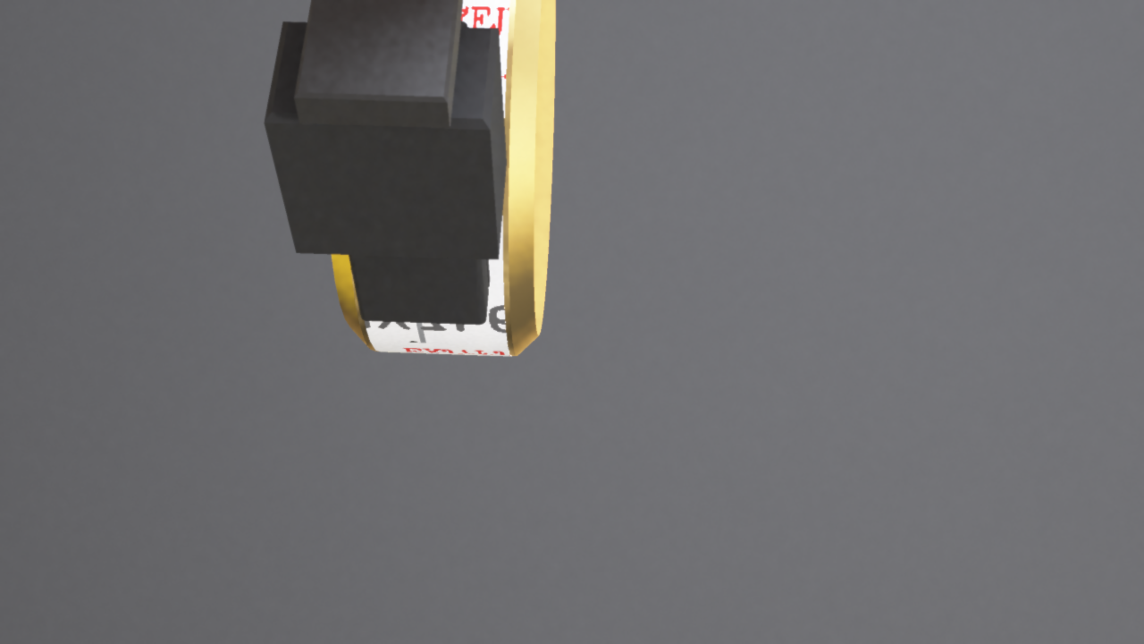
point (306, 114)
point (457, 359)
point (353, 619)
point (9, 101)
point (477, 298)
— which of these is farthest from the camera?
point (9, 101)

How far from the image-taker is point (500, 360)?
59.9 centimetres

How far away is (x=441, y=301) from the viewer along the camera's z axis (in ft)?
0.87

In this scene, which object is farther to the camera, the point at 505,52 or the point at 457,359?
the point at 457,359

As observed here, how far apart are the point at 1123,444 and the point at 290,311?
306 mm

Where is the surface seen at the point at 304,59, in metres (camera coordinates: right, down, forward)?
(-0.034, -0.033, 0.208)

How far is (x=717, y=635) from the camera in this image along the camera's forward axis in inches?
21.21

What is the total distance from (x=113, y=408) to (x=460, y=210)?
1.292 ft

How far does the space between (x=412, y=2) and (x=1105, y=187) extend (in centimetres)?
49.0

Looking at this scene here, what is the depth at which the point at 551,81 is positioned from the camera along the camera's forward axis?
13.02 inches

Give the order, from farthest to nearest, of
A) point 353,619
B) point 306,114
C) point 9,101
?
point 9,101 → point 353,619 → point 306,114

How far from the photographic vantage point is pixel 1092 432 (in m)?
0.58

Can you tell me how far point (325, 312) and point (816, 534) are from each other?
0.650ft

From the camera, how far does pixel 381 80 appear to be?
20.6cm

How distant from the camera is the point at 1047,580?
1.805 feet

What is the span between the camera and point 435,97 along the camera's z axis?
205mm

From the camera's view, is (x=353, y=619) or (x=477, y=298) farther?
(x=353, y=619)

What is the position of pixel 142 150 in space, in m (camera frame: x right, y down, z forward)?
(-0.172, -0.069, 0.655)

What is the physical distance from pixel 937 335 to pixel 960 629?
117 millimetres

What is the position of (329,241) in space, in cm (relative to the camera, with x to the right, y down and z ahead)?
(-3.5, -1.2, 23.3)

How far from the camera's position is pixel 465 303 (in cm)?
26.5

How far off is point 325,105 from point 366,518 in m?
0.37
